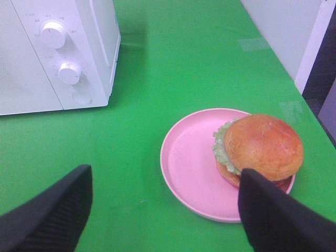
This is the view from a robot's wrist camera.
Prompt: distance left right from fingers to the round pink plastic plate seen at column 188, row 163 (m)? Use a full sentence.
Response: I need to move sideways to line up with the round pink plastic plate seen at column 188, row 163, and the move is 0.041 m to the right.

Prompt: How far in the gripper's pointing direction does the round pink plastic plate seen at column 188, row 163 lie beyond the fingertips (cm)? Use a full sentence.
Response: The approach depth from the fingertips to the round pink plastic plate seen at column 188, row 163 is about 27.9 cm.

